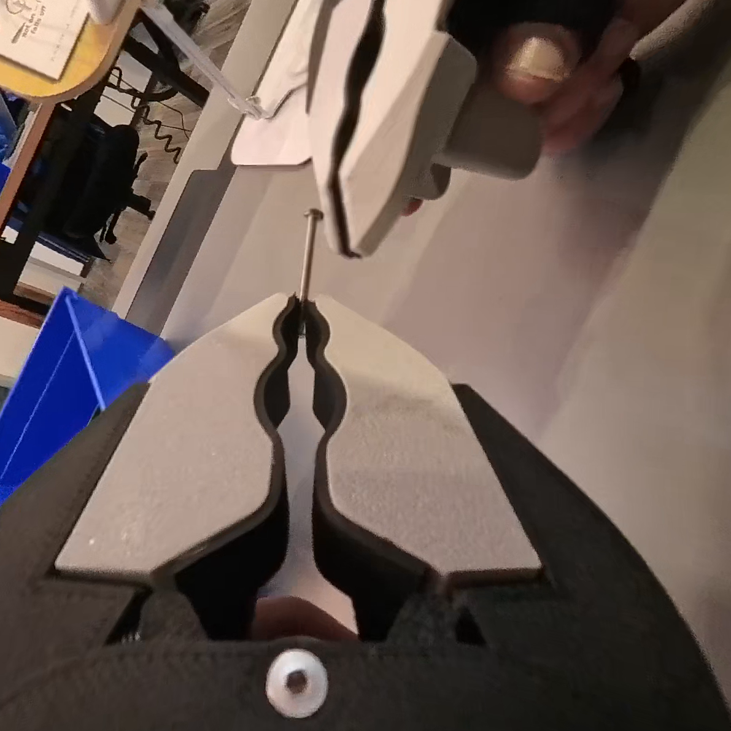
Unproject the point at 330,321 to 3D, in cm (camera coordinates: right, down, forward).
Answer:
(-0.9, -1.1, 11.2)

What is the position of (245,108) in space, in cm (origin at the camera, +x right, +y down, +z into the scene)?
(-10.9, -23.2, 41.8)

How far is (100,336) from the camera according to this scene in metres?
0.340

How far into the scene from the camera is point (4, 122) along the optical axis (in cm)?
173.6

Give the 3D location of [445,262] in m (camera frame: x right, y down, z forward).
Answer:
(0.039, -0.055, 0.259)

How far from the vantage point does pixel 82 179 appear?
184.9 centimetres

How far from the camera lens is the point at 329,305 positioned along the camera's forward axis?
0.119 meters

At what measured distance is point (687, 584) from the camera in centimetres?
16.3

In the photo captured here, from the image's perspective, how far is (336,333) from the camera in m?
0.109

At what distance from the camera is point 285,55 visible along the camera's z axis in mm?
460

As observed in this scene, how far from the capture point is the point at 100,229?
6.435 feet

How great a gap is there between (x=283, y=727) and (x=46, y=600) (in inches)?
1.28

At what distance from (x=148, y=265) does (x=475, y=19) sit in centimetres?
52.3

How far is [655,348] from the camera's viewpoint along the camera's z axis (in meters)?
0.186

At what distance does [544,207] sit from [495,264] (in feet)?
0.104
